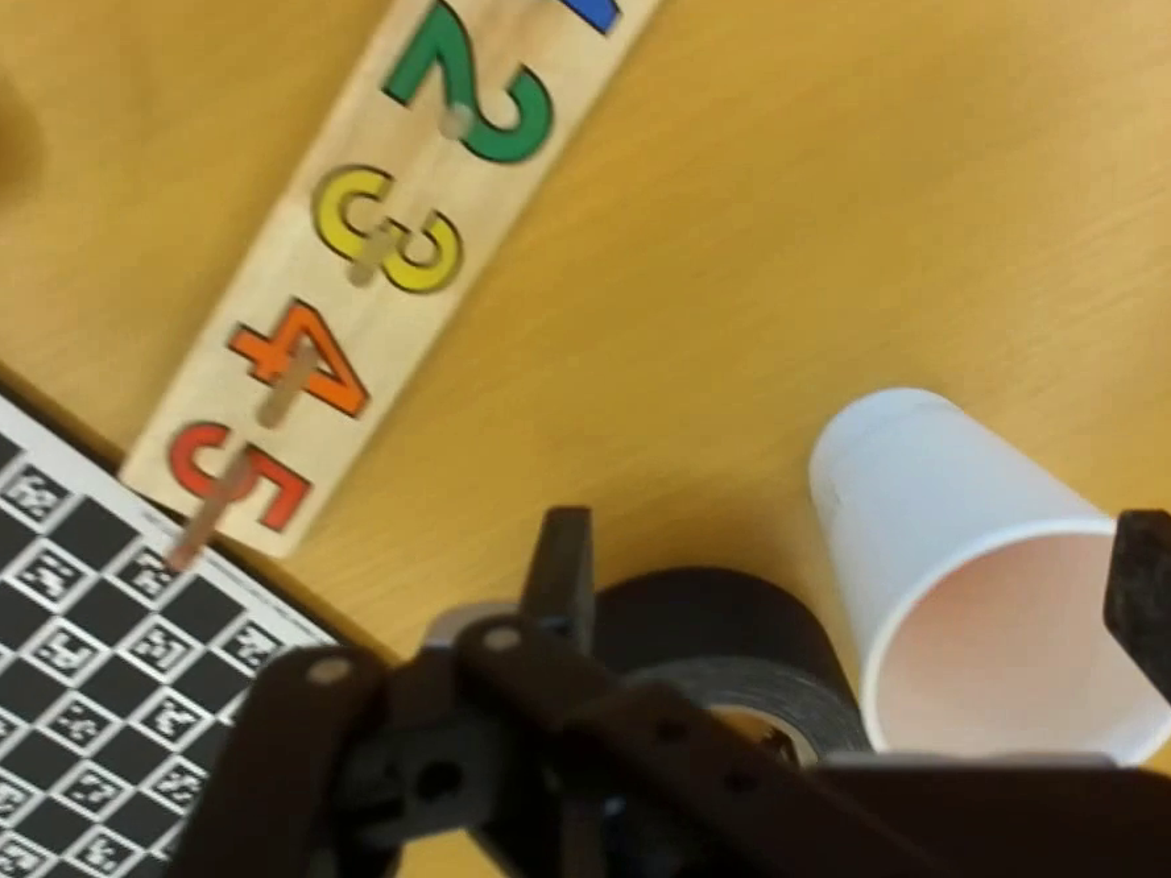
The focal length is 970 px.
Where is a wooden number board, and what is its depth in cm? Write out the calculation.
Position in the image: (525, 3)
Endpoints: (308, 154), (482, 268)
Apparent span = √((482 − 308)² + (268 − 154)²) = 208 px
True span ≈ 5.4 cm
Depth = focal length × true span ÷ apparent span = 970 × 5.4 ÷ 208 = 25.2 cm
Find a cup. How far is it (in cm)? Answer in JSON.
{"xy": [969, 546], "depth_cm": 22.1}
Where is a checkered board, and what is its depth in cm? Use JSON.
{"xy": [38, 665], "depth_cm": 31.1}
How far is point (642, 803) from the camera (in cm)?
8.5
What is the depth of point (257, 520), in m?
0.299
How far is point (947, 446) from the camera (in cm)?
27.4
